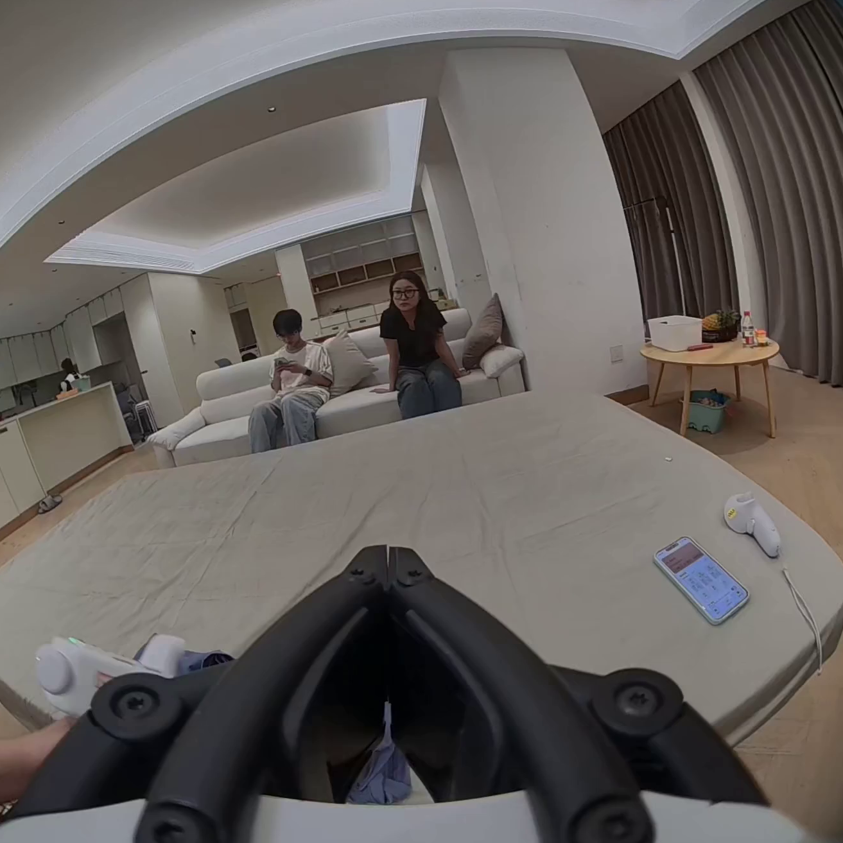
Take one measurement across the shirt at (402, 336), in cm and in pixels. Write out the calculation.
Physical size ≈ 33.9 cm
Opposite edges: (380, 335), (435, 339)
Size in pixels = sqrt((435 - 380)^2 + (339 - 335)^2) = 55 px
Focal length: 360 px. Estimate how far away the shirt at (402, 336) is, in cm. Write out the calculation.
Depth = focal length * physical size / size in pixels = 360 * 33.9 / 55 = 221.9 cm
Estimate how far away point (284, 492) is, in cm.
92.5
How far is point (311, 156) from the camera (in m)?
3.252
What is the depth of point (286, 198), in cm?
425.0
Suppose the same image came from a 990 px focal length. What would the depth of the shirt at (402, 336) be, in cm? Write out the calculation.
Depth = focal length * physical size / size in pixels = 990 * 33.9 / 55 = 610.2 cm
